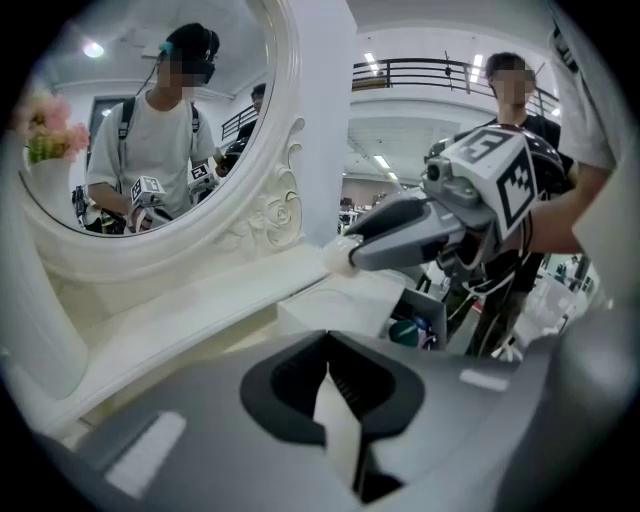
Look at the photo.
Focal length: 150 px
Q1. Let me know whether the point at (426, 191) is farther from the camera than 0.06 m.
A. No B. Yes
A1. B

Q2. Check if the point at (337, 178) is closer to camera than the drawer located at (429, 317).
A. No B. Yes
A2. A

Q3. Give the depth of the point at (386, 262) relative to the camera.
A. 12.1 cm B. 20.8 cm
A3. A

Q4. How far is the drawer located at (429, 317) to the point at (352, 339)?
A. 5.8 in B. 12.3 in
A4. B

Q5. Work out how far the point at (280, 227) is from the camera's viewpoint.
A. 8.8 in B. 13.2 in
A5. B

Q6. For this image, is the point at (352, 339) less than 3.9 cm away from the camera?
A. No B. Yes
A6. A

